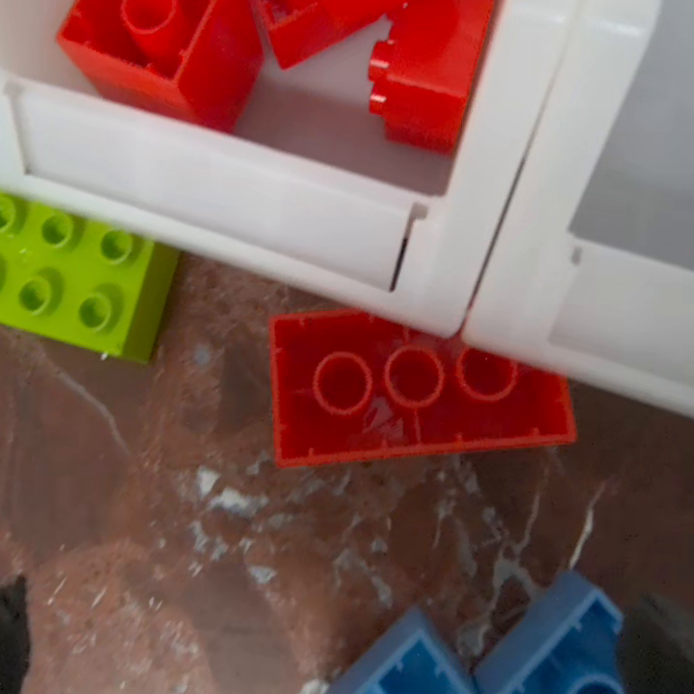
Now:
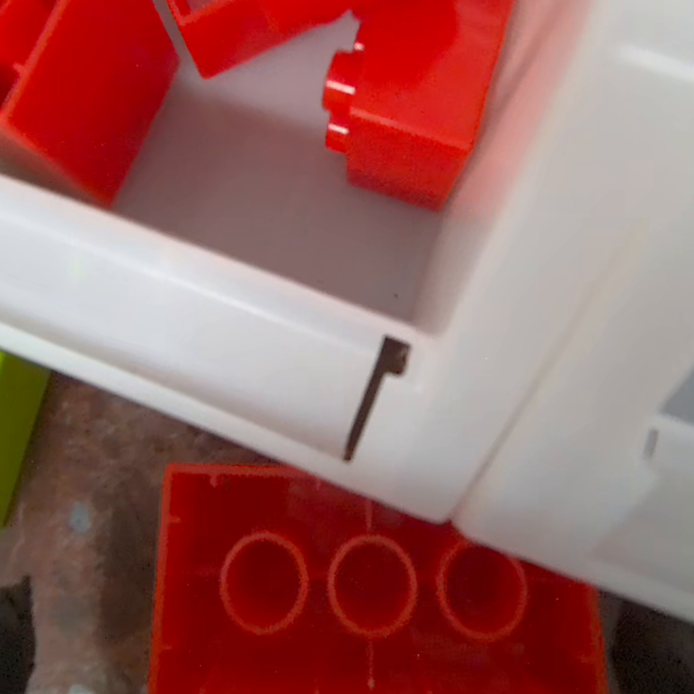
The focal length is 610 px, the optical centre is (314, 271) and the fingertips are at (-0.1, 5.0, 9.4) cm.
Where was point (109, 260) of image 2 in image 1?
[242, 166]
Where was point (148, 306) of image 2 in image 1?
[263, 197]
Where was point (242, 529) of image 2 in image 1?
[325, 352]
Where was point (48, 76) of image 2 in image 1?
[198, 58]
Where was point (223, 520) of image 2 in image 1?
[311, 347]
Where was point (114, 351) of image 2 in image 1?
[238, 231]
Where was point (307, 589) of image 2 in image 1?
[372, 384]
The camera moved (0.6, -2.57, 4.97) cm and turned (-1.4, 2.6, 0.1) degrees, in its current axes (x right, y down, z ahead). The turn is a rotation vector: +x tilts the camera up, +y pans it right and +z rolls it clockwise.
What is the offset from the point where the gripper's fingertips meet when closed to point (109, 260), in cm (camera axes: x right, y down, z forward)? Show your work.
Same point in image 1: (242, 166)
Lens distortion: small, but non-square pixels can throw off triangulation
Depth by eye ~ 7.7 cm
Right of the camera = (x - centre x) * depth / focal length = (109 - 314) * 7.7 / 610 = -2.6 cm
Down from the camera = (y - centre y) * depth / focal length = (260 - 271) * 7.7 / 610 = -0.1 cm
Offset = (right, down, depth) - fingertips = (-2.6, -0.1, 7.7) - (-0.1, 5.0, 9.4) = (-2.5, -5.1, -1.7) cm
If I closed now, would that point be between the fingertips? no
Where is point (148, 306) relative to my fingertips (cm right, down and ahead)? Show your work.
Same point in image 1: (263, 197)
Lens distortion: small, but non-square pixels can throw off triangulation
Depth by eye ~ 8.0 cm
Right of the camera = (x - centre x) * depth / focal length = (148 - 314) * 8.0 / 610 = -2.2 cm
Down from the camera = (y - centre y) * depth / focal length = (306 - 271) * 8.0 / 610 = 0.5 cm
Offset = (right, down, depth) - fingertips = (-2.2, 0.5, 8.0) - (-0.1, 5.0, 9.4) = (-2.1, -4.5, -1.4) cm
If I closed now, would that point be between the fingertips? no
